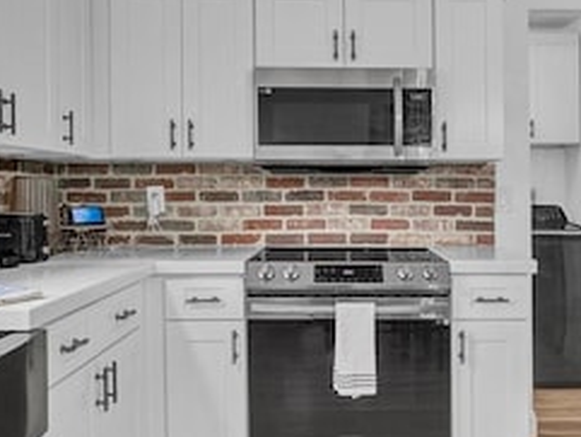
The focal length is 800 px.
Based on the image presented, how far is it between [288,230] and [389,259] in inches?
31.2

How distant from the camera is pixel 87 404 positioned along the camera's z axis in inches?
95.3

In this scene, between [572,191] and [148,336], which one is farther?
[572,191]

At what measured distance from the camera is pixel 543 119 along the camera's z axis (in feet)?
17.1

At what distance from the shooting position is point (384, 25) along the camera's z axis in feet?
11.2

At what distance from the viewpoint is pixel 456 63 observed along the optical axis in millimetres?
3411

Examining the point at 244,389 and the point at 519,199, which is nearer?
the point at 244,389

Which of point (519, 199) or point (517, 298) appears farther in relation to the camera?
point (519, 199)

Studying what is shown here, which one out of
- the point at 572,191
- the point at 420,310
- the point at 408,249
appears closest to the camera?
the point at 420,310

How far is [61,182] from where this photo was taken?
383 cm

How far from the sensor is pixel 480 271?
3056mm

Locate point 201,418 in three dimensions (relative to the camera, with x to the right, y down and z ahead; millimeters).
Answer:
(-338, 777, 3154)

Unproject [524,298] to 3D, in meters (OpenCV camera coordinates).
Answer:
(0.92, 0.31, 3.06)

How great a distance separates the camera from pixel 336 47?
11.2ft

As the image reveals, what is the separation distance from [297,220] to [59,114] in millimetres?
1218

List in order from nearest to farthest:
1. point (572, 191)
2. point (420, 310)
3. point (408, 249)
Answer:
point (420, 310)
point (408, 249)
point (572, 191)

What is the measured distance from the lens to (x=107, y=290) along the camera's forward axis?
2.56 meters

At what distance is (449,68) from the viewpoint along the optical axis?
3.41 metres

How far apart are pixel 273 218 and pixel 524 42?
58.0 inches

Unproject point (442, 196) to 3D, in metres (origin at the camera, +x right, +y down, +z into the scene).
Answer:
(0.73, -0.10, 3.77)

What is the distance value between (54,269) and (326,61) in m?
1.42

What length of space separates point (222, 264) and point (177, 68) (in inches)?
36.7

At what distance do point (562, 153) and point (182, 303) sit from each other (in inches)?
133
